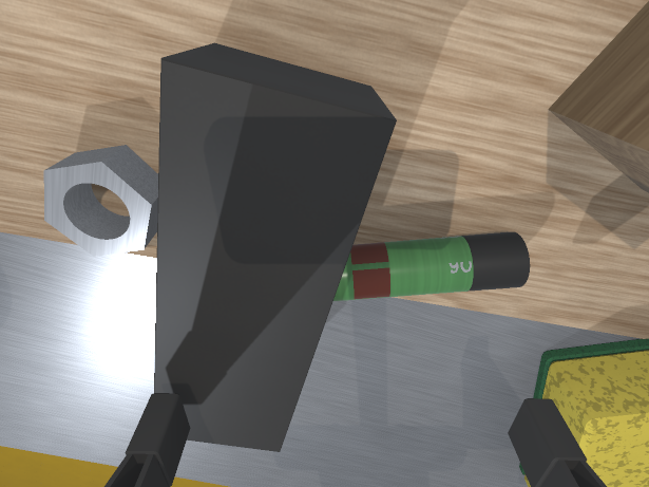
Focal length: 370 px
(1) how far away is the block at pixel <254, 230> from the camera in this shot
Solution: It's roughly 92 mm from the lens.
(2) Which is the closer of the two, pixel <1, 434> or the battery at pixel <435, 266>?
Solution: The battery at pixel <435, 266>, it seems.
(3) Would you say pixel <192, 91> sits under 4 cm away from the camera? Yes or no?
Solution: no
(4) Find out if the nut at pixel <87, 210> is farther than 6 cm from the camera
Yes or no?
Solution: yes
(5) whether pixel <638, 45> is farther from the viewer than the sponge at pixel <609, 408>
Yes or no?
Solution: no
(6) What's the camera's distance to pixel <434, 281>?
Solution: Maybe 131 mm.
